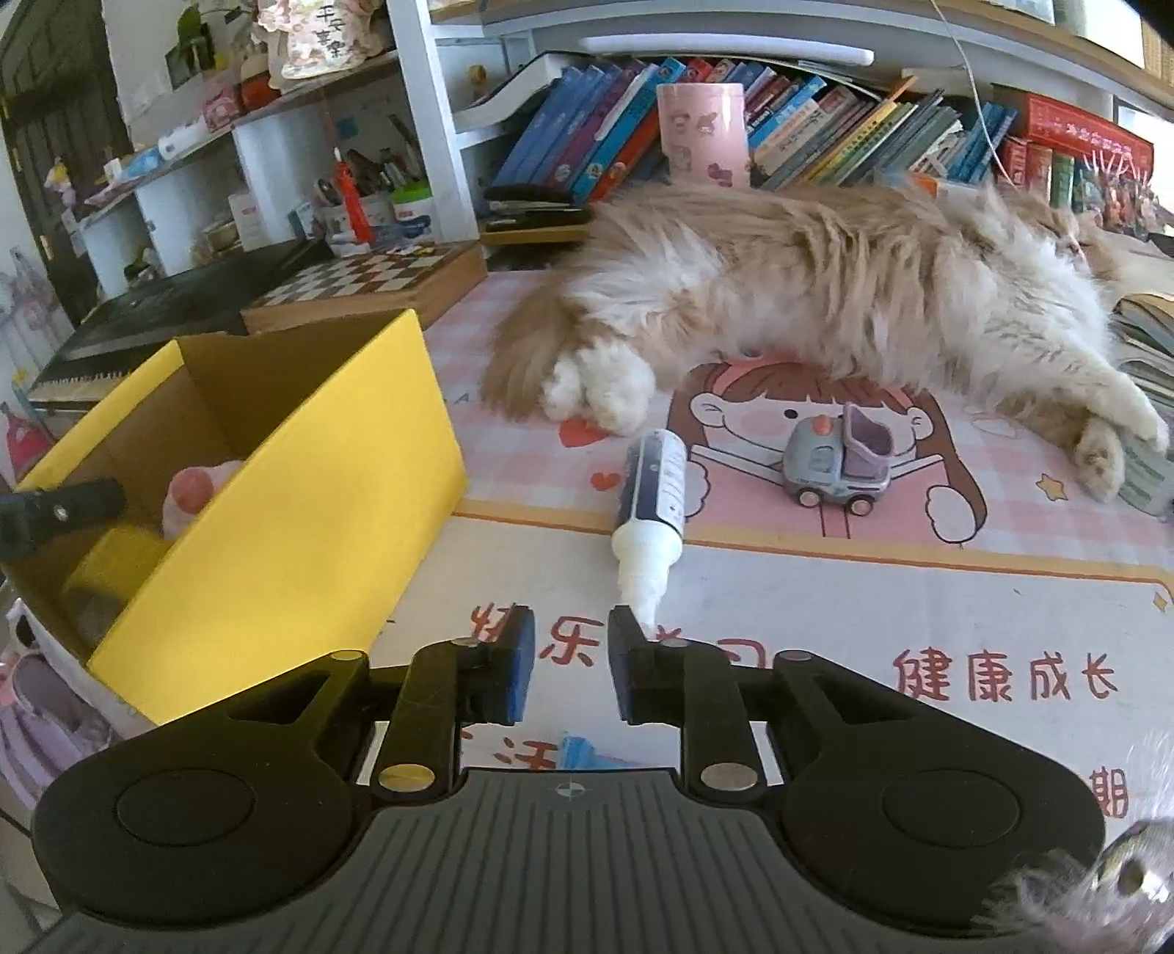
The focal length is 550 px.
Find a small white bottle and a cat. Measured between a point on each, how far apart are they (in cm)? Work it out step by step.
Small white bottle: pixel (650, 525), depth ≈ 23.7 cm
Cat: pixel (984, 299), depth ≈ 27.7 cm
Offset across the image ≈ 28.6 cm
Depth offset = 27.7 − 23.7 = 4.0 cm
Distance = √(offset across the image² + depth offset²) = √(28.6² + 4.0²) = 28.9 cm
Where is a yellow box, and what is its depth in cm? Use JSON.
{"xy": [295, 568], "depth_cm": 19.3}
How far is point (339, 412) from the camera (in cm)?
20.9
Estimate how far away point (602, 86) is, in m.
0.488
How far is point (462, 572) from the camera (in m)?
0.273
